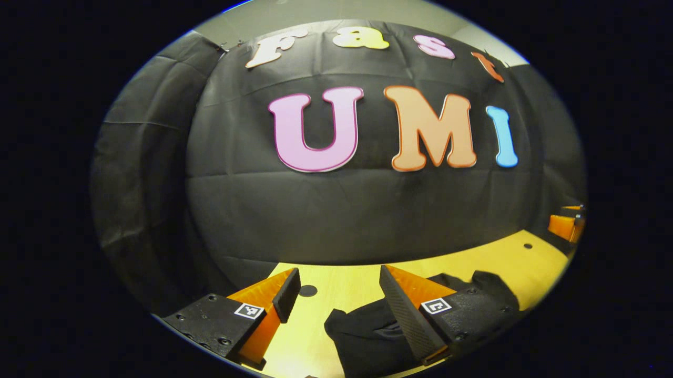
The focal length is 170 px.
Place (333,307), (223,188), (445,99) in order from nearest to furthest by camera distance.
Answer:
(333,307) < (445,99) < (223,188)

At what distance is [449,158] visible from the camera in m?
0.420

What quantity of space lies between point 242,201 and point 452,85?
88.4 cm

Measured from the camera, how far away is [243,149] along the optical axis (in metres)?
0.479

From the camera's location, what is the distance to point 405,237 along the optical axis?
18.59 inches

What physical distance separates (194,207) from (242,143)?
375 mm

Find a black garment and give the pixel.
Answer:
[363,336]

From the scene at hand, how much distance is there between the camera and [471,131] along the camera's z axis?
1.293 feet

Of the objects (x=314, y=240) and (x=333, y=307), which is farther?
(x=314, y=240)

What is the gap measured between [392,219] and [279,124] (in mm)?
477

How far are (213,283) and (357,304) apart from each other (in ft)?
2.052

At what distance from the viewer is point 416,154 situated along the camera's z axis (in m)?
0.429

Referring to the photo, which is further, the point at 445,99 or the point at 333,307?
the point at 445,99

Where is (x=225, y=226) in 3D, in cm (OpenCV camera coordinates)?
(-40.3, 14.6, 49.7)

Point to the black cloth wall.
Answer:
(342,220)

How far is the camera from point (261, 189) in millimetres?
481

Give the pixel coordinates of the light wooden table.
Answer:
(505,257)

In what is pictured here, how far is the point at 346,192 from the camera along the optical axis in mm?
464

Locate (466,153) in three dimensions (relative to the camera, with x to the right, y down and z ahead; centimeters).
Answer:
(42.5, -14.0, 40.9)

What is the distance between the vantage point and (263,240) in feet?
1.616
